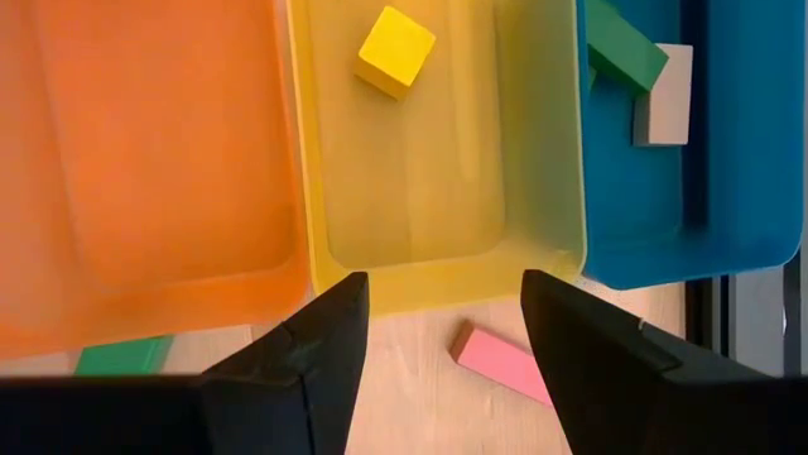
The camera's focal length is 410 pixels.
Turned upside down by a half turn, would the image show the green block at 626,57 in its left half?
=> yes
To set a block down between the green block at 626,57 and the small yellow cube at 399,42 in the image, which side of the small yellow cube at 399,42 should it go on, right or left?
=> right
